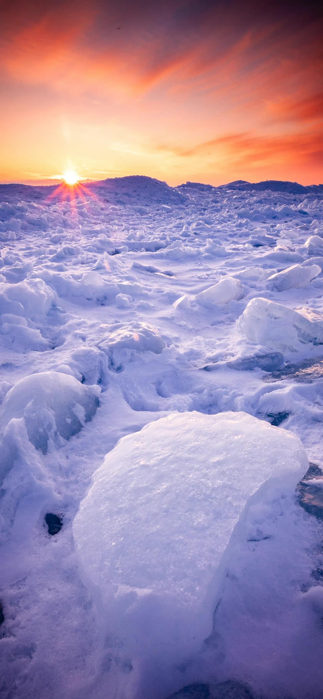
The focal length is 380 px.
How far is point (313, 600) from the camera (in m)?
0.769
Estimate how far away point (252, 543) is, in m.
0.851
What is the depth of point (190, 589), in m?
0.749
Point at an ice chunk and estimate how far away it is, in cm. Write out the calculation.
Position in the image: (174, 523)
Endpoints: (111, 632), (239, 414)
Size in the image = √((239 - 111)² + (632 - 414)²) = 253 px
Physical size ≈ 58.0 cm
Depth = focal length × physical size / size in the image = 380 × 58.0 / 253 = 87.1 cm
